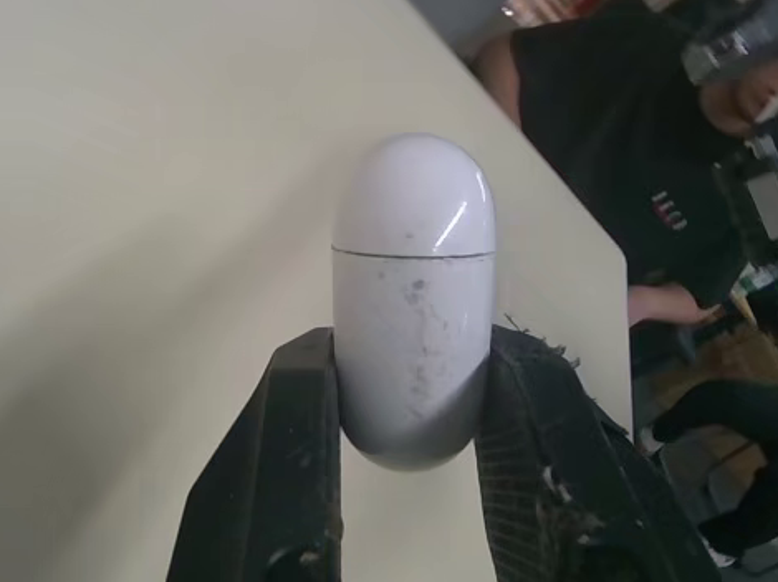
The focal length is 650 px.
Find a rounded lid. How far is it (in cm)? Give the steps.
Pixel: (414, 200)
Edges: (343, 195), (490, 195)
Span in the image = 490 - 343 = 147 px
Physical span ~ 1.8 cm
Distance = focal length * physical span / span in the image = 650 * 1.8 / 147 = 8.0 cm
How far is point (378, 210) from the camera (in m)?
0.076
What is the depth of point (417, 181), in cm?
7.6
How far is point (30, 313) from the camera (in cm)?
16.6
